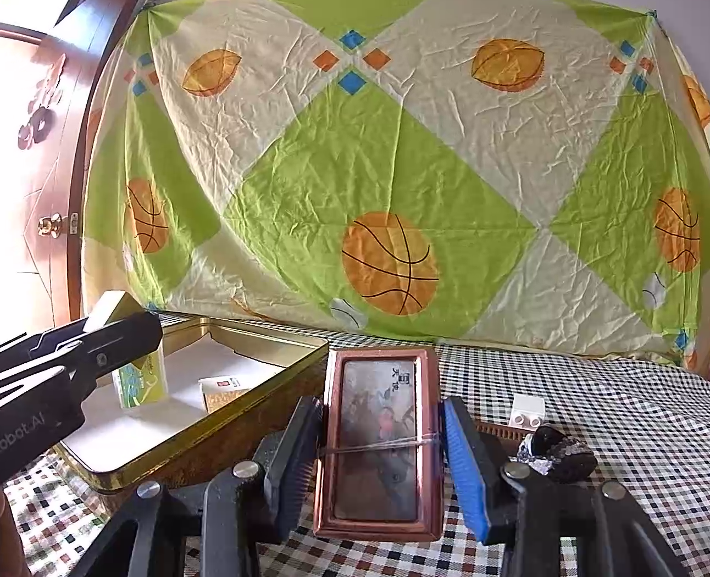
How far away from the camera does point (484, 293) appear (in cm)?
49.7

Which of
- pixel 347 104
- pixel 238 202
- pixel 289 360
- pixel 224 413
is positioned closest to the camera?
pixel 224 413

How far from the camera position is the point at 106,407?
0.237 metres

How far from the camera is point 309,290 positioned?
569mm

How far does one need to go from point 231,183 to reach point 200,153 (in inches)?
4.13

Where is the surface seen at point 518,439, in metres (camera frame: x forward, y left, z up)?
(0.238, -0.136, -0.125)

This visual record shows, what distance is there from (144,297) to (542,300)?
2.536ft

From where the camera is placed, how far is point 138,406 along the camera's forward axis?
0.254m

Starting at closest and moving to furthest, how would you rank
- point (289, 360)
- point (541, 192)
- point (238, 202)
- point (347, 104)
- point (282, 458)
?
1. point (282, 458)
2. point (289, 360)
3. point (541, 192)
4. point (347, 104)
5. point (238, 202)

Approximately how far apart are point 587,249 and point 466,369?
11.25 inches

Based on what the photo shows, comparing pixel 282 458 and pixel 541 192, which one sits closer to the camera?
pixel 282 458

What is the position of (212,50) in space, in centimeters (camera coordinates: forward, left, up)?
(53.7, 30.7, 50.8)

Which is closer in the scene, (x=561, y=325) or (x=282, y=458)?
(x=282, y=458)

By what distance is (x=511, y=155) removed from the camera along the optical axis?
465 millimetres

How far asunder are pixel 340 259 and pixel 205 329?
0.234 meters

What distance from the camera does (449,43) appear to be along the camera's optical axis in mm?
460

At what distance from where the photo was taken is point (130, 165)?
0.589m

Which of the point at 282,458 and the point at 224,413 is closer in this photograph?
the point at 282,458

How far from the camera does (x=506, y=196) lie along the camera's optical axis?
0.473m

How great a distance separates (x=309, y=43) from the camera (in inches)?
19.81

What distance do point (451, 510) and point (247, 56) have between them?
2.453ft

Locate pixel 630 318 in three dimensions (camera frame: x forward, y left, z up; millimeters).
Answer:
(440, -473, -41)

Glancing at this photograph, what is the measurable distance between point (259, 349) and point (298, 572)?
0.993ft
